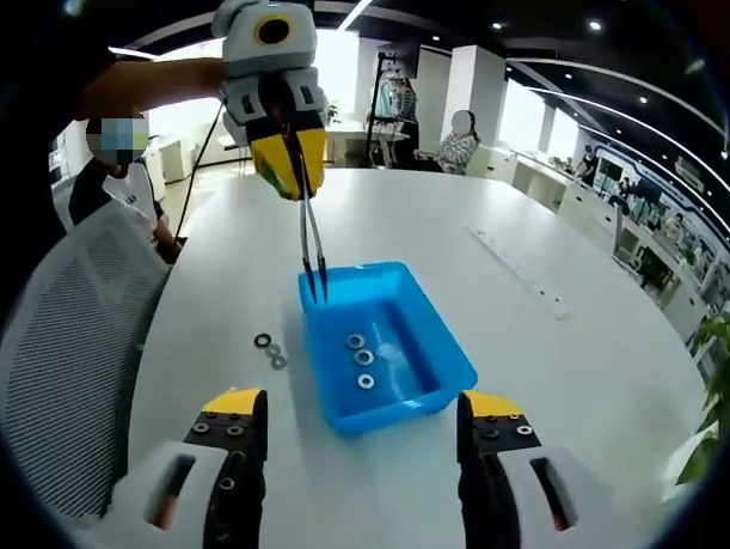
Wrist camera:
Along the camera's viewing axis, the table located at [274, 353] is 23.8 centimetres out.
The additional distance from the camera to point [376, 218], beyond point [224, 305], is 22.8 centimetres.
From the lens, point [155, 256] is about 29.7 centimetres away.
Ranking point [250, 230] and point [566, 159] by depth, the farther comes out as point [566, 159].
Measured from the camera, point [523, 122] is 364.7 centimetres away.
